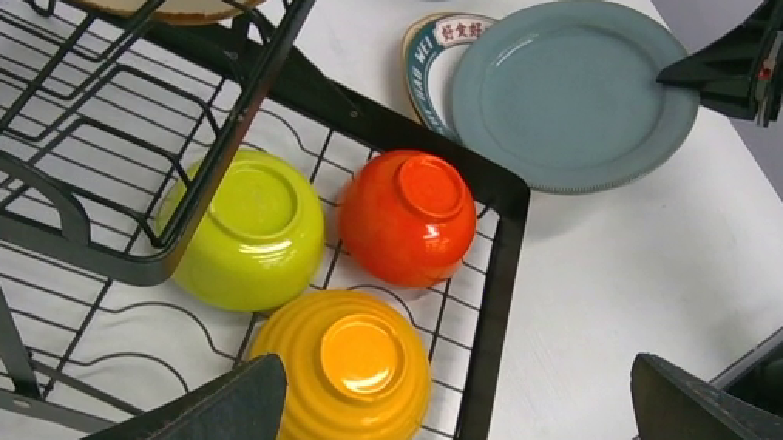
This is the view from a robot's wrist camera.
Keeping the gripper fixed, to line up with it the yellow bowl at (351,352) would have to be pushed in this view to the right.
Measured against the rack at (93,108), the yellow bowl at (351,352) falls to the right in the image.
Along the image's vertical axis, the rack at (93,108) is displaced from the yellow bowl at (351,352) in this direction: up.
